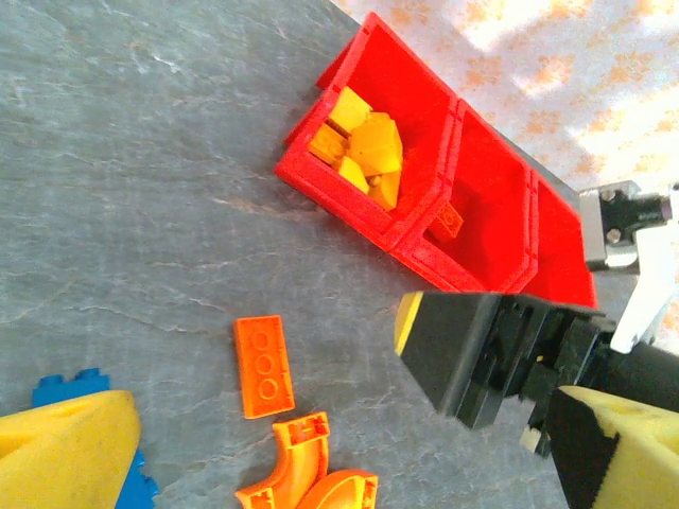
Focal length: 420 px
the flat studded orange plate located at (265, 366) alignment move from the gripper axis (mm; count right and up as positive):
-49, -116
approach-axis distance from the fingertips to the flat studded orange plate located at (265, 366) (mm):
149
